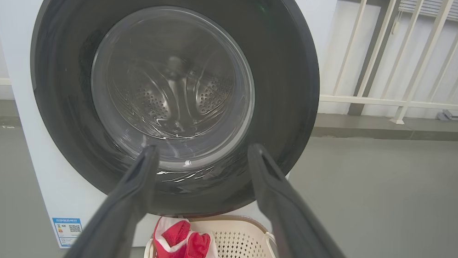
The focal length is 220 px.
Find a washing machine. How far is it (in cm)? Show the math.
Position in the image: (165, 43)
Opposite edges: (15, 100), (317, 100)
Apparent span = 317 - 15 = 302 px
Real span ≈ 54.0 cm
Depth = focal length · real span / apparent span = 220 · 54.0 / 302 = 39.3 cm
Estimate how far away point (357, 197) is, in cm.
86.2
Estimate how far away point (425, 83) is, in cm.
143.0
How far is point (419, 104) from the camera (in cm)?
145.4
